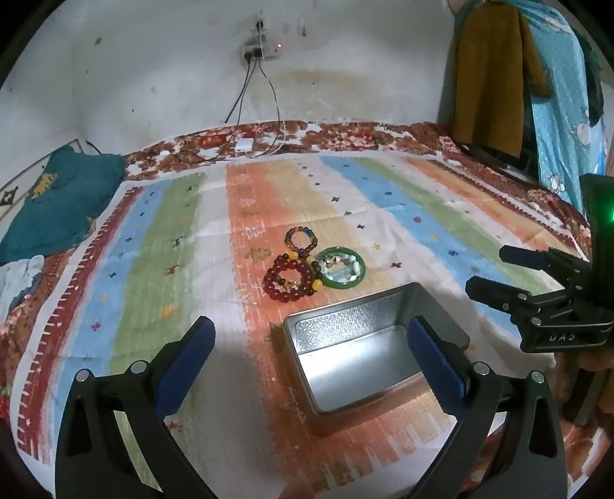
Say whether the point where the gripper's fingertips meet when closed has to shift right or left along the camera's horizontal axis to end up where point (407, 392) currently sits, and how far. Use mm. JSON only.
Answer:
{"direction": "right", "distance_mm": 78}

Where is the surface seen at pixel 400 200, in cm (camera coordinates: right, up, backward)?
(21.6, 12.8, -53.4)

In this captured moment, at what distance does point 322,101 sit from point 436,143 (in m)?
0.63

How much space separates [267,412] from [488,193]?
0.93 m

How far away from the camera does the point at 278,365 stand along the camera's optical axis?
0.22 metres

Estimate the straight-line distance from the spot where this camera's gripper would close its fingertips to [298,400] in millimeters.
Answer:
118

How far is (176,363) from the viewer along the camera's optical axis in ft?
0.23

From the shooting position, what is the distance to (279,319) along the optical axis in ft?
0.88

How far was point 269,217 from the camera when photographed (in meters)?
0.46

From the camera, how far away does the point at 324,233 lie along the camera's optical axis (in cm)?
41.4

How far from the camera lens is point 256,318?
0.27 meters

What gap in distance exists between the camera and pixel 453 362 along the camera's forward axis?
6.8 cm

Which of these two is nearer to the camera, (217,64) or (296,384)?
(296,384)

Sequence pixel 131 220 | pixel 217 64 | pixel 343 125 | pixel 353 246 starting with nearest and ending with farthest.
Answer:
pixel 353 246
pixel 131 220
pixel 217 64
pixel 343 125

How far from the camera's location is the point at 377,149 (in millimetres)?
925

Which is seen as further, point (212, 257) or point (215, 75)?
point (215, 75)

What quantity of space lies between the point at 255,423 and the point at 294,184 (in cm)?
54.0

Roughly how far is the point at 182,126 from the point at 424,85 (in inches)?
53.05

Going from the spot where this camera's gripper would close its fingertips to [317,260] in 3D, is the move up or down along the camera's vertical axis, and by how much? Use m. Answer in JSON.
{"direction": "up", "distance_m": 0.025}

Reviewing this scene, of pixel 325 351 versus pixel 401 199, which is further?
pixel 401 199

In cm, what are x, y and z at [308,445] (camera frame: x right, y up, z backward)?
(-0.3, -16.2, -15.1)

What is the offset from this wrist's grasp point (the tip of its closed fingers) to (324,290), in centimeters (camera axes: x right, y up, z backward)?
(1.8, -1.4, -18.1)

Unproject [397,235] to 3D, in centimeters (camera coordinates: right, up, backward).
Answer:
(15.8, 3.3, -41.3)

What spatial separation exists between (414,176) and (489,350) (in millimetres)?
627

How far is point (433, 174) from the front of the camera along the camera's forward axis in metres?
0.75

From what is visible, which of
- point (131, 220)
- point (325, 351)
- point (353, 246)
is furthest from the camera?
point (131, 220)

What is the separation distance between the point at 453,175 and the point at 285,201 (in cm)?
70.9
